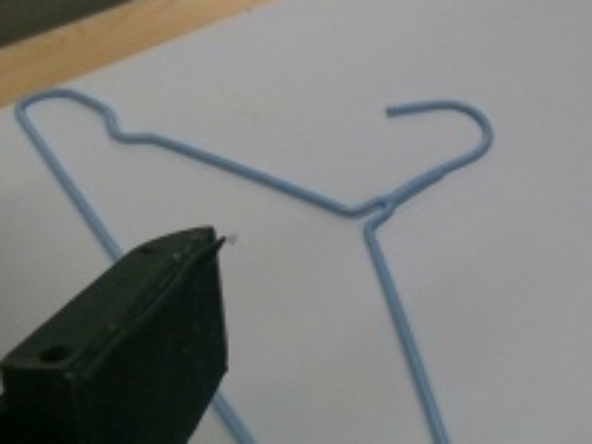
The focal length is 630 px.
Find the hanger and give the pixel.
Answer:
(376, 211)

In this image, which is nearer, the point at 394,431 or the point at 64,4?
the point at 394,431

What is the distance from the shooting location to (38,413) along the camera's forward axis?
67mm

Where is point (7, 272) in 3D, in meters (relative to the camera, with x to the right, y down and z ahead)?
(-0.129, 0.023, 0.316)

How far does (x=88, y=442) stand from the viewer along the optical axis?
2.64 inches

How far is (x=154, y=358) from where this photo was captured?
0.255 feet

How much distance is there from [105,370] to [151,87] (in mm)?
341

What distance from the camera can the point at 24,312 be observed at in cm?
29.9

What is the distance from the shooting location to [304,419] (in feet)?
0.81

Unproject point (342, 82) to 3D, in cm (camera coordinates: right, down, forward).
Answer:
(2.8, -8.3, 37.3)

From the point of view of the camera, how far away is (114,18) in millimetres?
477

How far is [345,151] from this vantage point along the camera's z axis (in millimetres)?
336

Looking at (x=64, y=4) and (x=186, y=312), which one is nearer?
(x=186, y=312)

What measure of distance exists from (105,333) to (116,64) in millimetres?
366

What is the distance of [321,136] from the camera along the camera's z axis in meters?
0.34

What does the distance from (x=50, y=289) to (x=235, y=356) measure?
9.5 cm

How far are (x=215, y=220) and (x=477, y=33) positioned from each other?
20.8cm

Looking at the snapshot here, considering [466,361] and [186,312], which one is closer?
[186,312]
